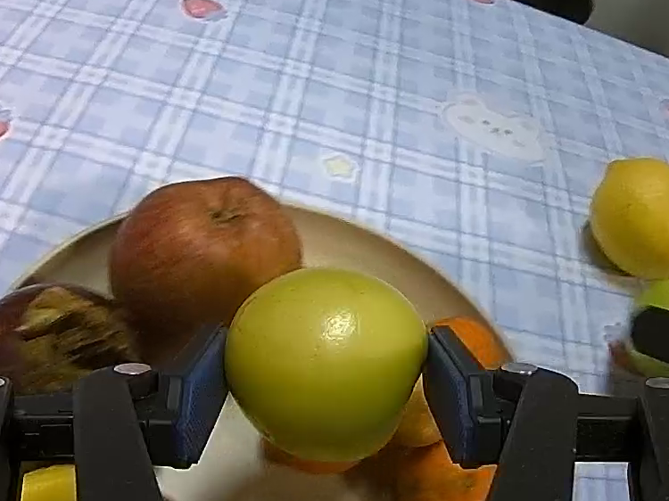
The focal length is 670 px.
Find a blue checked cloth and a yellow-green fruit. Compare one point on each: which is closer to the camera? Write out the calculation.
Blue checked cloth: at (290, 76), depth ~ 36.3 cm
Yellow-green fruit: at (328, 359), depth ~ 12.8 cm
Compare the depths: 12.8 < 36.3
Closer to the camera: yellow-green fruit
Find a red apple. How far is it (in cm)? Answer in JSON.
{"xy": [200, 249], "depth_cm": 19.4}
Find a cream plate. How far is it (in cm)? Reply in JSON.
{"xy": [86, 252], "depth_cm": 22.3}
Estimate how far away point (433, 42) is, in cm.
42.7
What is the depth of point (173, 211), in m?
0.20
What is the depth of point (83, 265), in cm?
22.1
